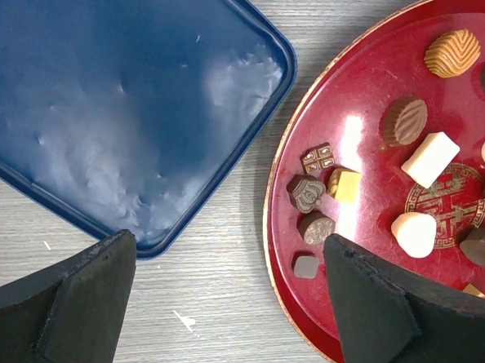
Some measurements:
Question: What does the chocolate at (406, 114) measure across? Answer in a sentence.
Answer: I'd say 2.7 centimeters.

